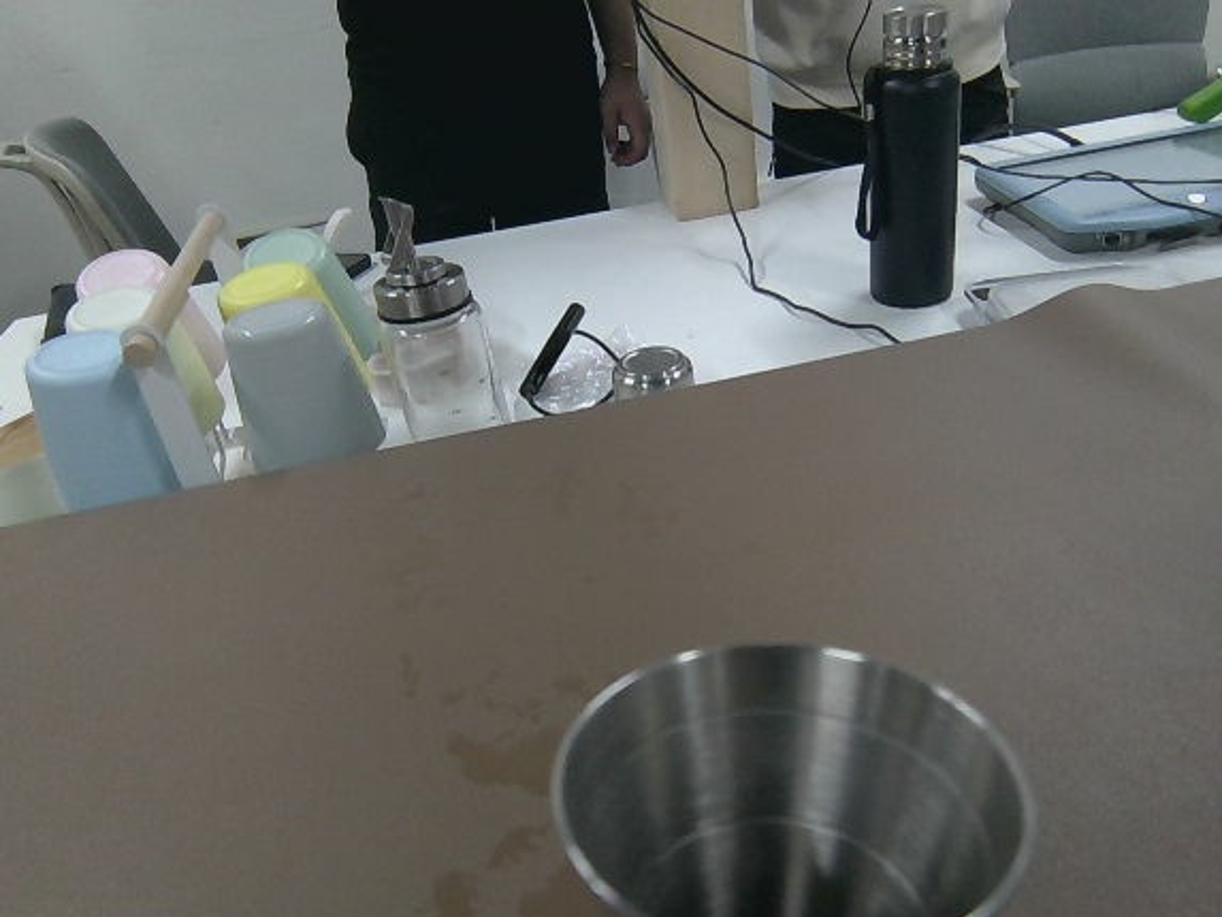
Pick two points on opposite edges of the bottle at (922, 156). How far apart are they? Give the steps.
Real size ≈ 6.9 cm
Edge pixels: (869, 154), (956, 158)
Apparent size = √((956 - 869)² + (158 - 154)²) = 87 px
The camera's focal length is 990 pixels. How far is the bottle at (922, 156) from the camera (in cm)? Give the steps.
Depth = focal length · real size / apparent size = 990 · 6.9 / 87 = 78.5 cm
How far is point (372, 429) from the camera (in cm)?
56.7
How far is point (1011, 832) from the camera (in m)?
0.172
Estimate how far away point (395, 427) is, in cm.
59.5
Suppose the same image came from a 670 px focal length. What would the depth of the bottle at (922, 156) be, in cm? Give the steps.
Depth = focal length · real size / apparent size = 670 · 6.9 / 87 = 53.1 cm
